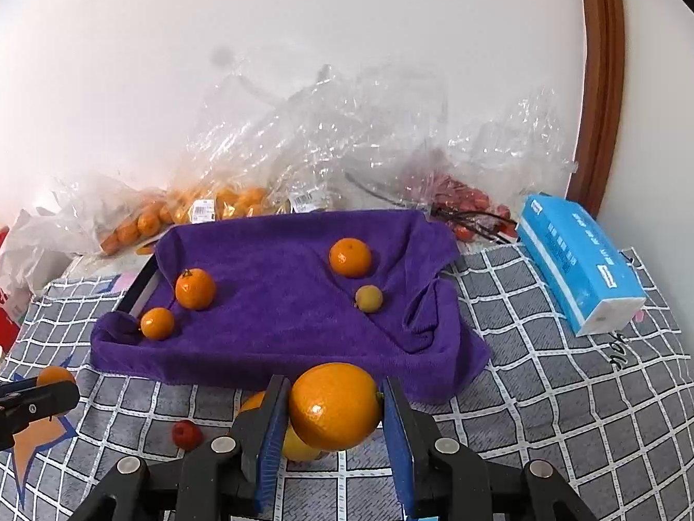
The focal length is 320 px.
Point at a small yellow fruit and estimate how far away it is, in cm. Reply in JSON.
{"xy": [368, 296], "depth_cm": 28.1}
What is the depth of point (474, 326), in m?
0.267
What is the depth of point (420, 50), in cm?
34.1
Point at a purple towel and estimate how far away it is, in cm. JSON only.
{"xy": [281, 314], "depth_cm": 30.0}
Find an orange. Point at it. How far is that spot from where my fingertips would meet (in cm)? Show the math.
Where the fingertips would meet: at (338, 392), depth ≈ 12.9 cm
Orange: at (333, 401), depth ≈ 10.2 cm
Forward = object depth − fingertip depth = 10.2 − 12.9 = -2.7 cm
Right of the fingertips ≈ -0.2 cm
Down from the fingertips ≈ -0.5 cm
Total distance = √(forward² + right² + down²) = √((-2.7)² + (-0.2)² + (-0.5)²) = 2.8 cm
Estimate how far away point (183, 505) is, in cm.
5.3
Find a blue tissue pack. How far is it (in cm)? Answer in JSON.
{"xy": [589, 277], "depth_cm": 21.4}
